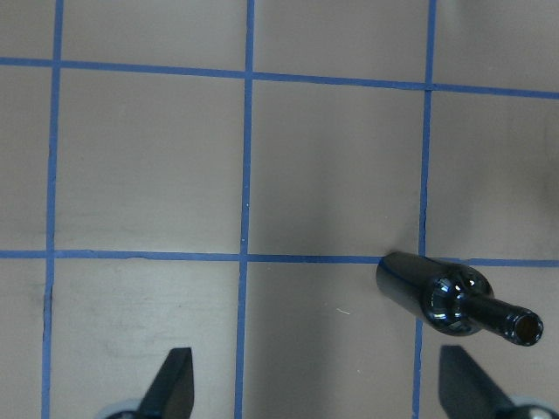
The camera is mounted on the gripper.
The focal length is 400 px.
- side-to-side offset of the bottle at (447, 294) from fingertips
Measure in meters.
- 0.143 meters to the right or so.
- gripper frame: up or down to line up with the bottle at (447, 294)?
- Move down.
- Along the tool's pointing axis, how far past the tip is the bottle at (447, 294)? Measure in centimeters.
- About 22.0 centimeters, forward only.
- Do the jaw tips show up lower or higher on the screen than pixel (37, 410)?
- The jaw tips are higher in the image.
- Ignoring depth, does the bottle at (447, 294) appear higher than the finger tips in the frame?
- Yes.
